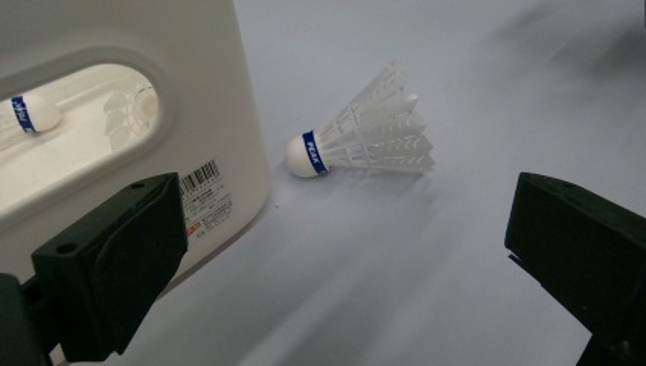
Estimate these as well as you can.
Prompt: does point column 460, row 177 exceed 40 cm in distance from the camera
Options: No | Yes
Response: No

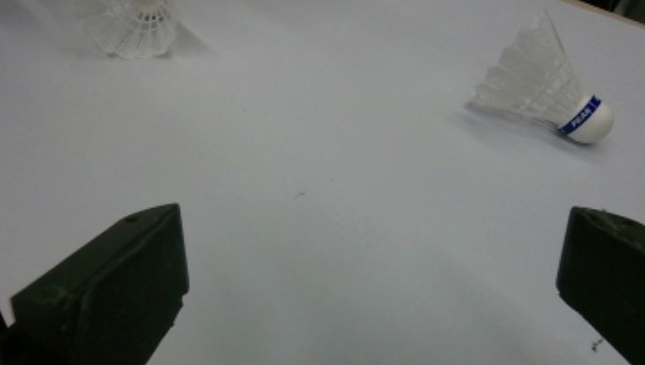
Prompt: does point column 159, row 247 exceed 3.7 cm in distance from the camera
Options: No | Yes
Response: Yes

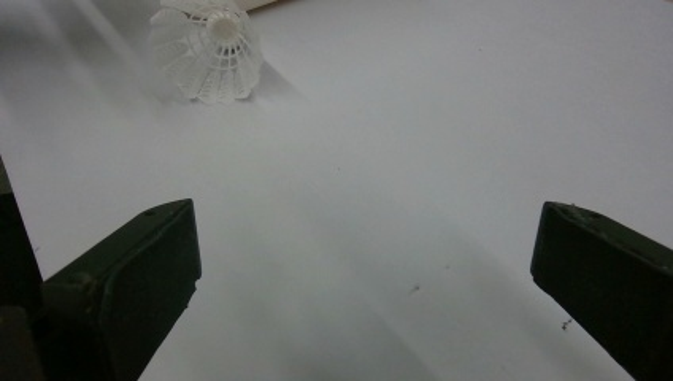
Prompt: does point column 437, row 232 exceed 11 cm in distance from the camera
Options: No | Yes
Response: Yes

